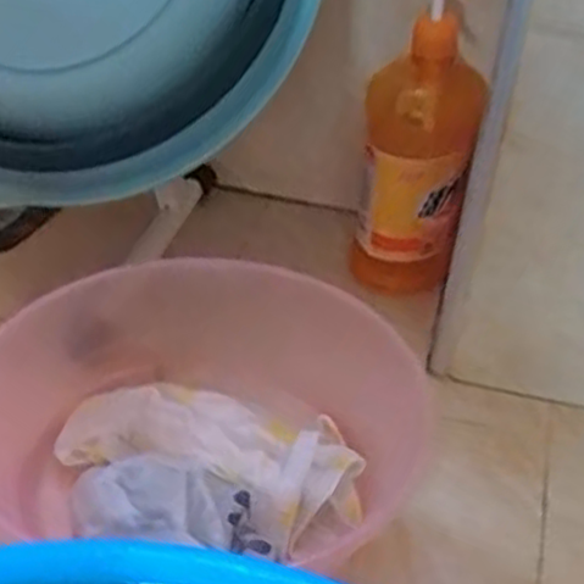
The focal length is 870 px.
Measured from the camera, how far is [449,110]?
736mm

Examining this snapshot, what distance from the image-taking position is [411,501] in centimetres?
60.9

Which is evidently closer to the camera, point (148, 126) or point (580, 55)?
point (580, 55)

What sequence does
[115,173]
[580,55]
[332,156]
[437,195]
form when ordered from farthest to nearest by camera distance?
[332,156], [437,195], [115,173], [580,55]

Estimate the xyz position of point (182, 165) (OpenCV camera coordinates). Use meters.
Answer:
(-0.081, -0.093, 0.654)

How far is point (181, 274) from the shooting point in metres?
0.658

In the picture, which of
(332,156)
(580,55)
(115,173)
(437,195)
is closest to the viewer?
(580,55)

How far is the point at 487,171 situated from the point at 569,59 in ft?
0.308

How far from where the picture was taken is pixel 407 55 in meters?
0.730

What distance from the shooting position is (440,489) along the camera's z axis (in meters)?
0.622

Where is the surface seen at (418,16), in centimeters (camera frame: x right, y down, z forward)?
(10.0, -21.8, 71.7)

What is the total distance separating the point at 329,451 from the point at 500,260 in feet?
0.661

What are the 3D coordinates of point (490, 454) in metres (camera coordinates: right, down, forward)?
(0.150, 0.122, 0.656)

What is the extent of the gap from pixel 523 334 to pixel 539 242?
79mm

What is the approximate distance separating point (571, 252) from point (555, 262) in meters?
0.014

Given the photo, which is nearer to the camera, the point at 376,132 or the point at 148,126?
the point at 148,126

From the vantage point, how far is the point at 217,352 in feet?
2.167

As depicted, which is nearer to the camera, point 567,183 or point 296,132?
point 567,183

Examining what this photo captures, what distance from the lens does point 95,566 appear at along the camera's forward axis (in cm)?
35.6

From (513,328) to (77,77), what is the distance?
1.255ft

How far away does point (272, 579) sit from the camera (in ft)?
1.169

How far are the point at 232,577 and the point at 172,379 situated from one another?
1.063ft

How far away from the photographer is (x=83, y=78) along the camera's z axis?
2.151ft
